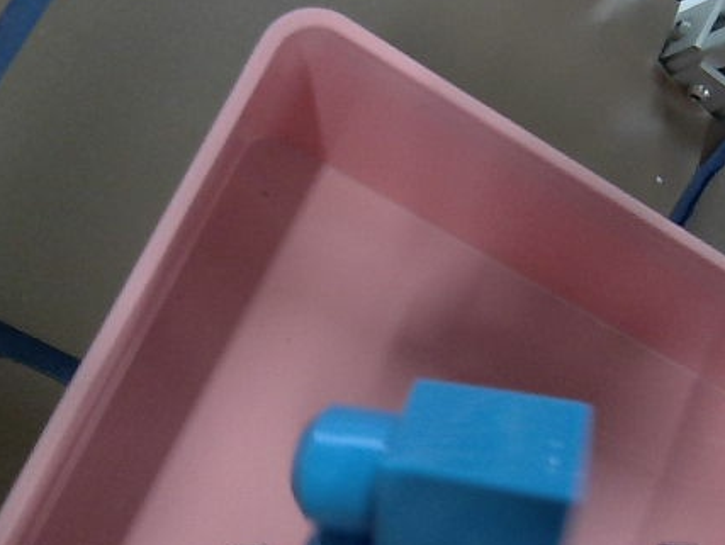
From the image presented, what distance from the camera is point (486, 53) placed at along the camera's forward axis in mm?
301

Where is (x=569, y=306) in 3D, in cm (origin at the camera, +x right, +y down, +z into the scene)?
(8.3, 1.4, 31.0)

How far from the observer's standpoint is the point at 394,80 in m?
0.19

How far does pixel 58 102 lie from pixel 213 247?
0.222 feet

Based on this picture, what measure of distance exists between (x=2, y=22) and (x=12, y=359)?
10.8cm

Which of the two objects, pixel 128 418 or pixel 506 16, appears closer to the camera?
pixel 128 418

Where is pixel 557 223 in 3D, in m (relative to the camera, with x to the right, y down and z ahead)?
(0.059, -0.015, 0.235)

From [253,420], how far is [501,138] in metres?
0.14

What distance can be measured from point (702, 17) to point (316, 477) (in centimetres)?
24.1

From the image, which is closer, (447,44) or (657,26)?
(447,44)

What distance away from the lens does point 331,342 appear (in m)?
0.28

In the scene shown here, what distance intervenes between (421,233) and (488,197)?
56 millimetres

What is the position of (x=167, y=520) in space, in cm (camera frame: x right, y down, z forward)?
(-6.6, 8.5, 27.1)

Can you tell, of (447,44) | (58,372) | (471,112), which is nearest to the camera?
(471,112)

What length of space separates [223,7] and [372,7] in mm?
54

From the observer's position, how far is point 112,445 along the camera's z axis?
0.877 ft

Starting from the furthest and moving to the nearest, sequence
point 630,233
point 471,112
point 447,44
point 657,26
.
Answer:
point 657,26 → point 447,44 → point 630,233 → point 471,112

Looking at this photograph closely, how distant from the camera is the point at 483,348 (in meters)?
0.30

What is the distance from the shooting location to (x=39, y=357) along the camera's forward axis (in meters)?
0.26

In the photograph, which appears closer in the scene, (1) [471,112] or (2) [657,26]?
(1) [471,112]

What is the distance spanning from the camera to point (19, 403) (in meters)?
0.26

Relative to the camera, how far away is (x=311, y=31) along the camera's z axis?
0.18m

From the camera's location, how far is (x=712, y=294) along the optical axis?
9.08 inches
